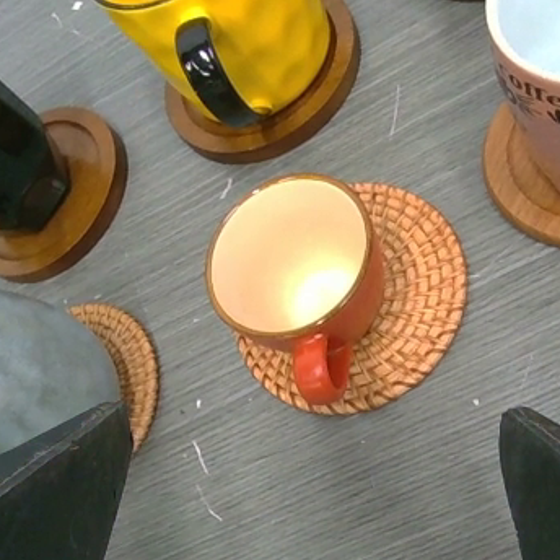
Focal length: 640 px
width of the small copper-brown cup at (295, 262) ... 6.8 centimetres.
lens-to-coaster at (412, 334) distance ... 25.9 centimetres.
